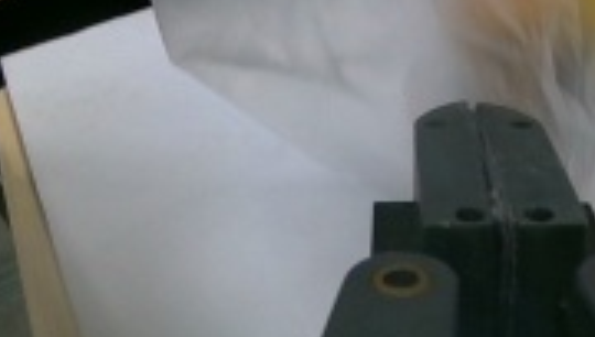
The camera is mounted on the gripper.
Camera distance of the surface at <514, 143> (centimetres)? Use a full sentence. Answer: Relative to the camera, the surface at <514, 143> sits at a depth of 9.6 centimetres.
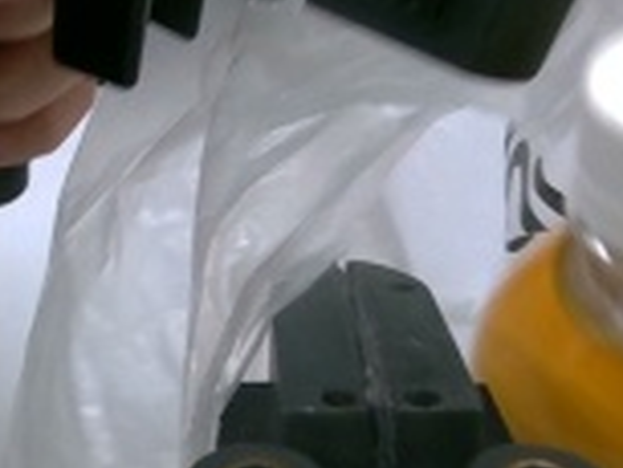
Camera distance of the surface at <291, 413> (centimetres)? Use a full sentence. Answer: Relative to the camera, the surface at <291, 413> sits at a depth of 8.0 centimetres.
